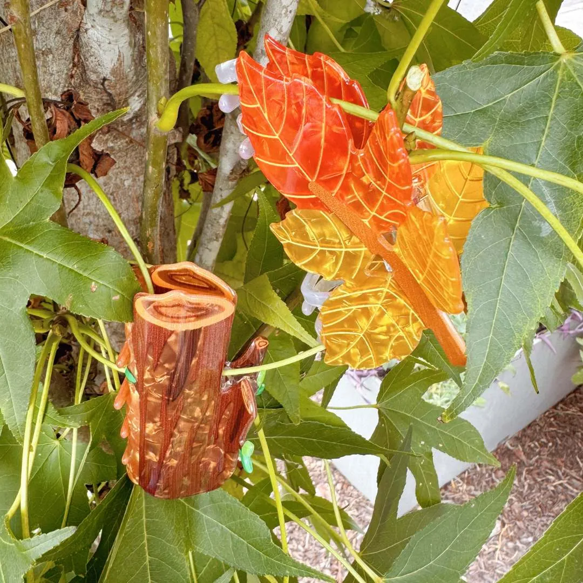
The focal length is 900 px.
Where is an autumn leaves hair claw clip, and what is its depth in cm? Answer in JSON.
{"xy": [352, 207], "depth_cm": 24.6}
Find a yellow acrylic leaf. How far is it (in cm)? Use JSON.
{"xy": [431, 259], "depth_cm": 24.2}
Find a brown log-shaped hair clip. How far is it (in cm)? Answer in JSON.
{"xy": [184, 384], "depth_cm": 27.3}
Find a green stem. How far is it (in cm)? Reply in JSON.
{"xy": [27, 439], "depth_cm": 29.1}
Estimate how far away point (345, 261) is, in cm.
27.1
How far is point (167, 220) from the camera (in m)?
0.369
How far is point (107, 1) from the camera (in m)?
0.283
